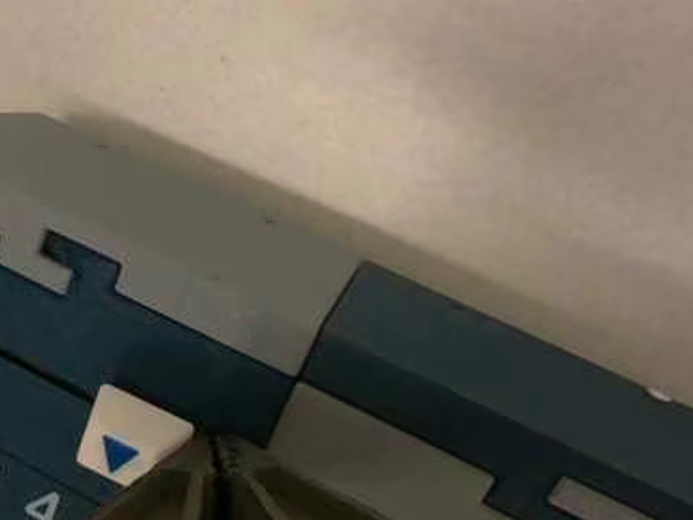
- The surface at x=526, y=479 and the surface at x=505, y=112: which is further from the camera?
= surface at x=505, y=112
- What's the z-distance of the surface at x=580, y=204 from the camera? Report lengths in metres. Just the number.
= 0.217
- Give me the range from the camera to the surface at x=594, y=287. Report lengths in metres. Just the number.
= 0.220
